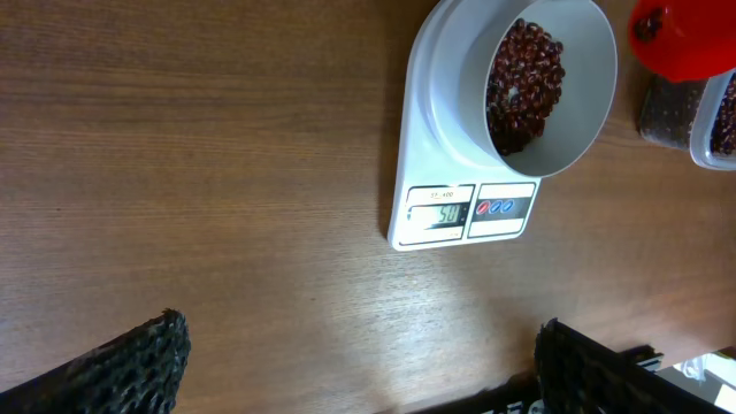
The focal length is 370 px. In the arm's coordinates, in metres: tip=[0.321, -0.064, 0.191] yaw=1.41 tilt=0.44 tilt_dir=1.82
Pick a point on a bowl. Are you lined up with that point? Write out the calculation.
Bowl: at (573, 21)
Spot straight below the gripper: (259, 180)
Offset right in the image ≈ 0.211 m
Offset up in the image ≈ 0.112 m
Image right, in the arm's axes = (cos(yaw), sin(yaw)) = (cos(1.41), sin(1.41)) = (0.160, 0.987)
Image up, in the arm's axes = (-sin(yaw), cos(yaw)) = (-0.987, 0.160)
Move = offset right × image right + offset up × image up = 0.211 × (0.160, 0.987) + 0.112 × (-0.987, 0.160) = (-0.077, 0.226) m
Goal = tip + move = (0.321, -0.064) + (-0.077, 0.226) = (0.244, 0.162) m
Distance to move = √((-0.077)² + 0.226²) = 0.239 m
Lined up (within 0.02 m)? 0.239 ≥ 0.02, so no
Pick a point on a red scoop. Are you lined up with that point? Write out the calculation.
Red scoop: at (685, 52)
Spot straight below the gripper: (259, 180)
Offset right in the image ≈ 0.207 m
Offset up in the image ≈ 0.084 m
Image right, in the arm's axes = (cos(yaw), sin(yaw)) = (cos(1.41), sin(1.41)) = (0.160, 0.987)
Image up, in the arm's axes = (-sin(yaw), cos(yaw)) = (-0.987, 0.160)
Move = offset right × image right + offset up × image up = 0.207 × (0.160, 0.987) + 0.084 × (-0.987, 0.160) = (-0.050, 0.218) m
Goal = tip + move = (0.321, -0.064) + (-0.050, 0.218) = (0.271, 0.154) m
Distance to move = √((-0.050)² + 0.218²) = 0.224 m
Lined up (within 0.02 m)? 0.224 ≥ 0.02, so no
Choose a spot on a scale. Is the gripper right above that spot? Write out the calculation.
Scale: at (464, 199)
Spot straight below the gripper: (259, 180)
Offset right in the image ≈ 0.172 m
Offset up in the image ≈ -0.027 m
Image right, in the arm's axes = (cos(yaw), sin(yaw)) = (cos(1.41), sin(1.41)) = (0.160, 0.987)
Image up, in the arm's axes = (-sin(yaw), cos(yaw)) = (-0.987, 0.160)
Move = offset right × image right + offset up × image up = 0.172 × (0.160, 0.987) + (-0.027) × (-0.987, 0.160) = (0.054, 0.165) m
Goal = tip + move = (0.321, -0.064) + (0.054, 0.165) = (0.375, 0.101) m
Distance to move = √(0.054² + 0.165²) = 0.174 m
Lined up (within 0.02 m)? 0.174 ≥ 0.02, so no
